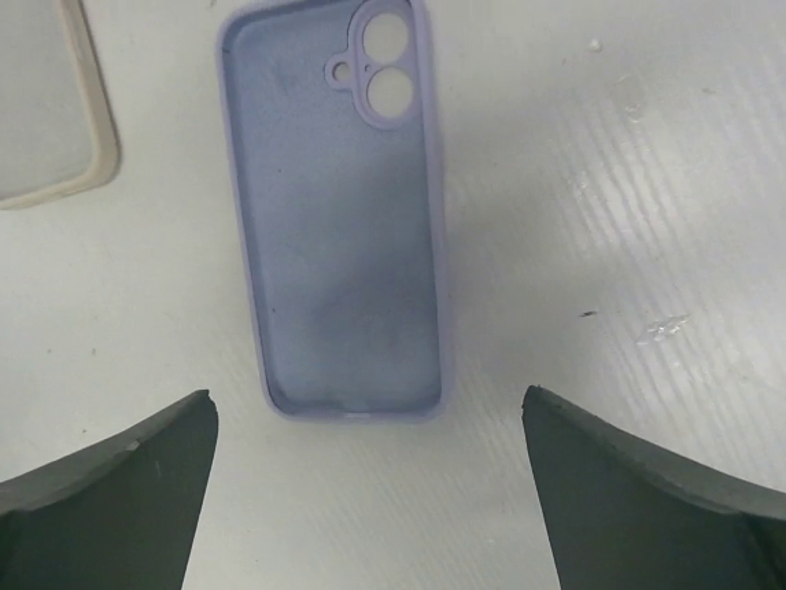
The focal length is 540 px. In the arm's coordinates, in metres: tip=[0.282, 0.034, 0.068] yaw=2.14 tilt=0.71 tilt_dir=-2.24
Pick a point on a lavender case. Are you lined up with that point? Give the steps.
Lavender case: pixel (338, 205)
Where the gripper would land if lowered vertically: (411, 353)
Offset right in the image ≈ -0.027 m
Offset up in the image ≈ 0.054 m
Image right, in the arm's axes = (cos(yaw), sin(yaw)) = (cos(2.14), sin(2.14)) = (-0.539, 0.842)
Image up, in the arm's axes = (-sin(yaw), cos(yaw)) = (-0.842, -0.539)
Move = offset right * image right + offset up * image up = -0.027 * (-0.539, 0.842) + 0.054 * (-0.842, -0.539) = (-0.031, -0.052) m
Goal = tip + move = (0.282, 0.034) + (-0.031, -0.052) = (0.251, -0.018) m
Length of the move = sqrt((-0.031)^2 + (-0.052)^2) = 0.061 m
Lined up (within 0.02 m)? 0.061 >= 0.02, so no
